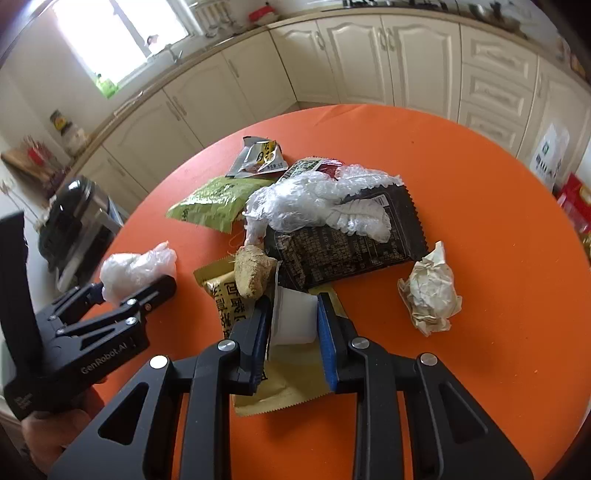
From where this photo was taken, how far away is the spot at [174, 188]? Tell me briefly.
Close to 24 cm.
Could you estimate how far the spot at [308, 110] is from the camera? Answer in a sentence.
It's 24 cm away.
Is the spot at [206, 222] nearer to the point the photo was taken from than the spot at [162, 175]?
Yes
